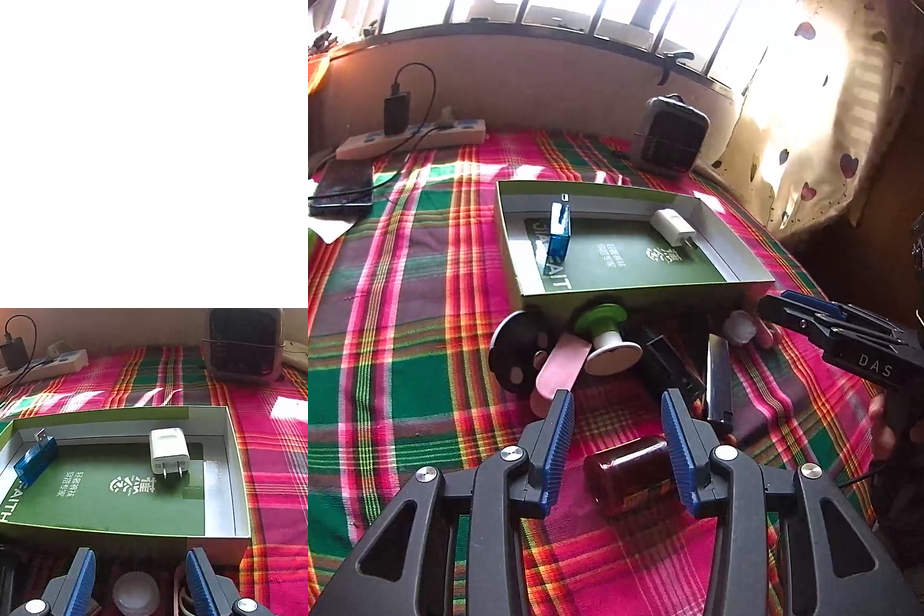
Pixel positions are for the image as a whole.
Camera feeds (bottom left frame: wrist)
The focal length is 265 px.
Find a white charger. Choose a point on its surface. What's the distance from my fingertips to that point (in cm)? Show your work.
Where the fingertips would meet: pixel (140, 562), depth ≈ 12.9 cm
White charger: pixel (169, 455), depth ≈ 21.9 cm
Ahead = object depth - fingertip depth = 21.9 - 12.9 = 9.0 cm
Right of the fingertips ≈ 2.5 cm
Down from the fingertips ≈ -6.5 cm
Total distance = √(ahead² + right² + down²) = √(9.0² + 2.5² + (-6.5)²) = 11.4 cm
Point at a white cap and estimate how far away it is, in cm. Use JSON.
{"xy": [136, 594], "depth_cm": 14.6}
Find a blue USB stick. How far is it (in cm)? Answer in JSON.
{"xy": [35, 462], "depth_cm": 24.9}
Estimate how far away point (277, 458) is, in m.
0.230
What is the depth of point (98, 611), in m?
0.155
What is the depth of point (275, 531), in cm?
17.7
